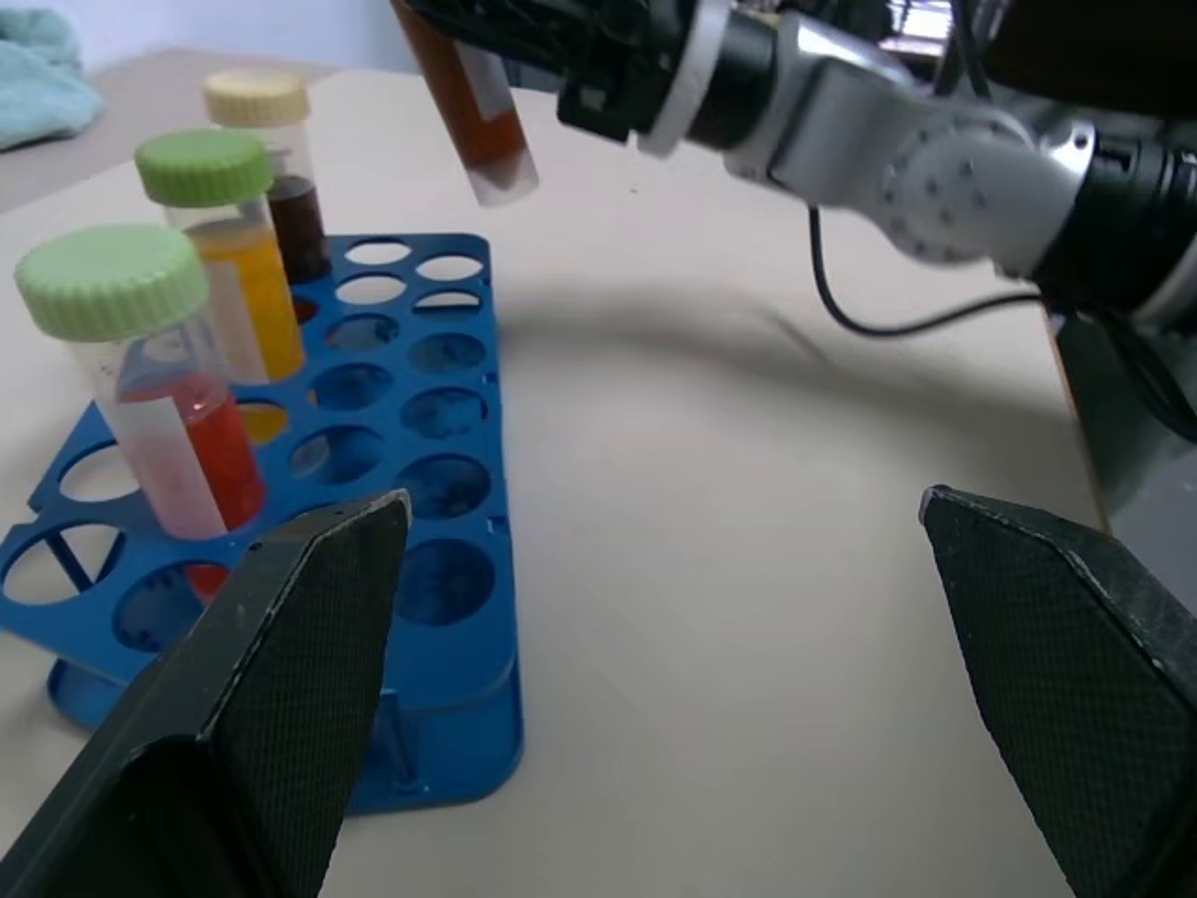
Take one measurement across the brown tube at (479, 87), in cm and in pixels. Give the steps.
Physical size: about 2.6 cm
Opposite edges: (438, 106), (503, 77)
Apparent size = sqrt((503 - 438)^2 + (106 - 77)^2) = 71 px
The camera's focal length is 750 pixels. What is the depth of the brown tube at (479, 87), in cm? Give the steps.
Depth = focal length * physical size / apparent size = 750 * 2.6 / 71 = 27.5 cm
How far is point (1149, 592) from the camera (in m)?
0.067
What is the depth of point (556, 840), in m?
0.180
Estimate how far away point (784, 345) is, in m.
0.352
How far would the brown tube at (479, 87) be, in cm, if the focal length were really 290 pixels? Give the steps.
Depth = focal length * physical size / apparent size = 290 * 2.6 / 71 = 10.6 cm
